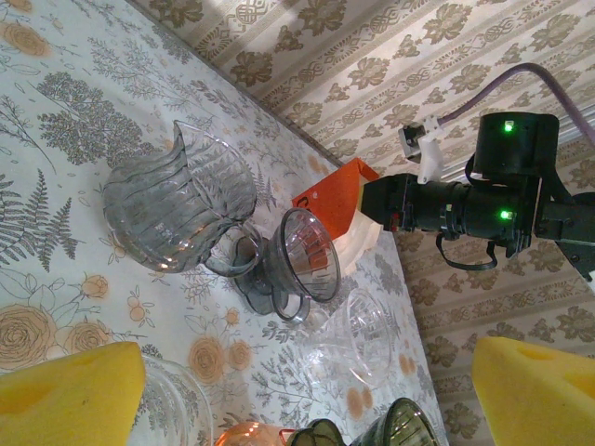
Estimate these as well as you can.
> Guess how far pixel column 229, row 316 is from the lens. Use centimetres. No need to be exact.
37 centimetres
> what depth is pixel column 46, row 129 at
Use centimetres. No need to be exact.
28 centimetres
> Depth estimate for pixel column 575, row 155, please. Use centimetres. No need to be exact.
77 centimetres
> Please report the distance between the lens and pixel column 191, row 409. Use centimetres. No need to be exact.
29 centimetres
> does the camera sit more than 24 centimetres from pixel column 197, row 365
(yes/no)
yes
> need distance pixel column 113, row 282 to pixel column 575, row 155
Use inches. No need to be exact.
36 inches
